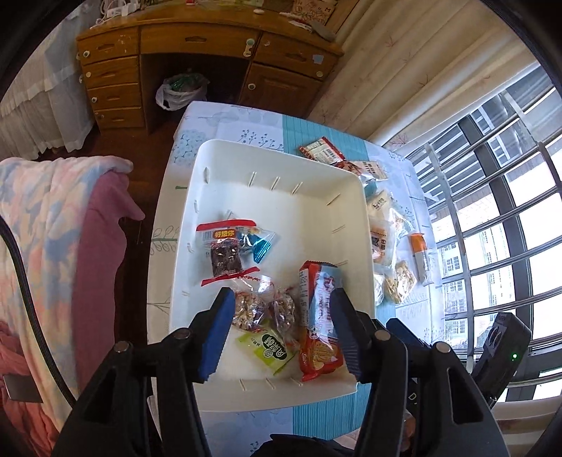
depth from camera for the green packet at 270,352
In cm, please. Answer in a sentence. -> The distance from the camera to the green packet at 270,352 comes out to 26.5 cm.
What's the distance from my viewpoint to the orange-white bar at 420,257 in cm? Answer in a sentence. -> The range from the camera to the orange-white bar at 420,257 is 43.1 cm.
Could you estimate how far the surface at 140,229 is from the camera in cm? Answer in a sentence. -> The distance between the lens and the surface at 140,229 is 82.8 cm.
